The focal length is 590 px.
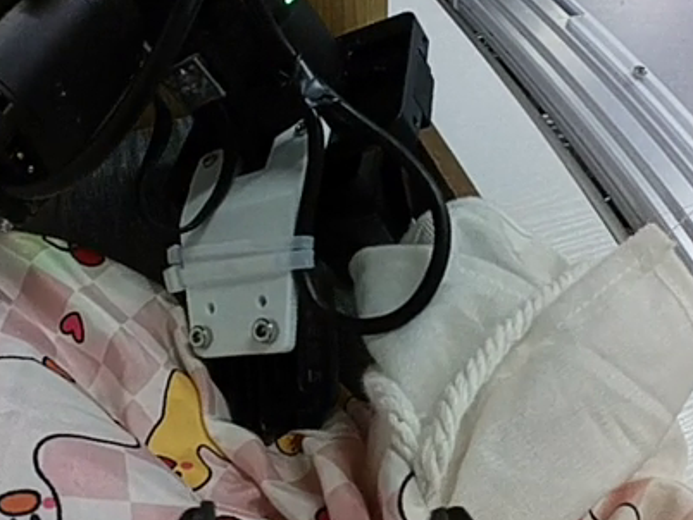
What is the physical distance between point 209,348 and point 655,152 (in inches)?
12.75

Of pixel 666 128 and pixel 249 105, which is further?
pixel 666 128

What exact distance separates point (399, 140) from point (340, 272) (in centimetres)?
4.3

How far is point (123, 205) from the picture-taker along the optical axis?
9.90 inches

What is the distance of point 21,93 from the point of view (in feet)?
0.350

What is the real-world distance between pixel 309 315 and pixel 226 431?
4.3 cm

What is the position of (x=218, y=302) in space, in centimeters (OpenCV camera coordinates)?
(-3.5, 1.2, 15.8)

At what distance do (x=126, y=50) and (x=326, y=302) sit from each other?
3.35 inches

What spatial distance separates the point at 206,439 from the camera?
16.0 cm

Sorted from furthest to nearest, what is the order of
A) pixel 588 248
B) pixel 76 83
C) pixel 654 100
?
pixel 654 100, pixel 588 248, pixel 76 83

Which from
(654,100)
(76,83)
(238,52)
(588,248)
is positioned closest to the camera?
(76,83)

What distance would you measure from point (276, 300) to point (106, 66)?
73 millimetres

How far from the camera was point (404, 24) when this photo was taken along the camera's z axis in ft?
0.645

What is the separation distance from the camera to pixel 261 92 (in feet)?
0.538

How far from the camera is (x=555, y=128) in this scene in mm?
382

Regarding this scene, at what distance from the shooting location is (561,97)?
0.385m

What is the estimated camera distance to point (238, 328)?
0.510 feet

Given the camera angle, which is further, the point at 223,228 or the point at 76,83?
the point at 223,228

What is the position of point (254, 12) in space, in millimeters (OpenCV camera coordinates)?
(-25, -68, 150)

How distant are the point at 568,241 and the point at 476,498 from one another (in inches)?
8.95

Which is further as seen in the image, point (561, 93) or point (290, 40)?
point (561, 93)

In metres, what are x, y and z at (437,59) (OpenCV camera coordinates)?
(0.070, -0.154, 0.430)

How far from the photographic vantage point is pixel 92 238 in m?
0.240
